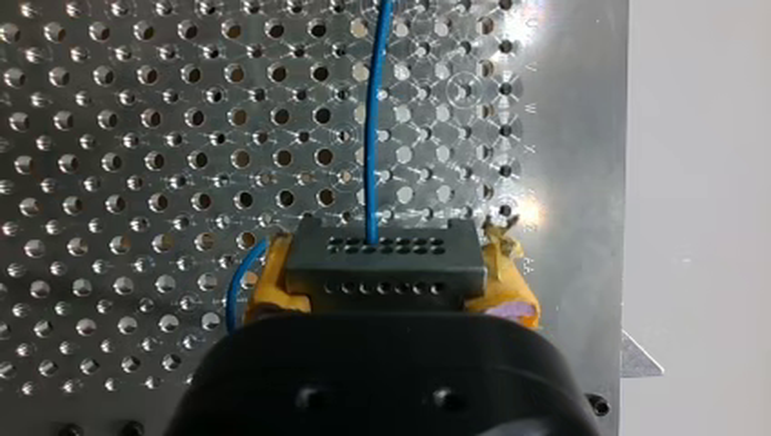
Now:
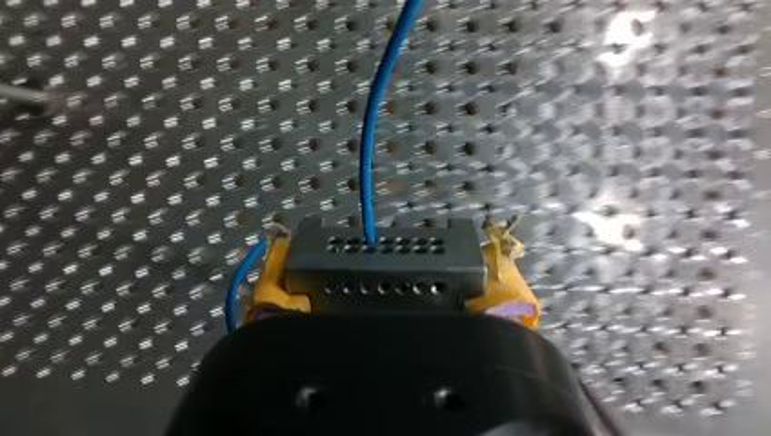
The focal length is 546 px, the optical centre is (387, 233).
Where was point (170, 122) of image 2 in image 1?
out of view
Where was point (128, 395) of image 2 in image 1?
out of view
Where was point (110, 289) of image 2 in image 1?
out of view
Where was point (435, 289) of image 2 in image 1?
moved
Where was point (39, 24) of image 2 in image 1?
out of view
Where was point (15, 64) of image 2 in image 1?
out of view
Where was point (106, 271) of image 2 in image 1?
out of view
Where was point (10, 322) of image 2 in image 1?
out of view
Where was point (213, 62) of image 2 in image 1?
out of view
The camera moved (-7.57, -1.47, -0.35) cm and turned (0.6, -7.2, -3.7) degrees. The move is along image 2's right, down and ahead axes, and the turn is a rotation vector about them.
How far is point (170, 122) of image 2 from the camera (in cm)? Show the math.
In image 1: out of view, so can't triangulate
Depth ≈ 29.9 cm
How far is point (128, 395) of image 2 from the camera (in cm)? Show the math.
In image 1: out of view, so can't triangulate
Depth ≈ 31.4 cm
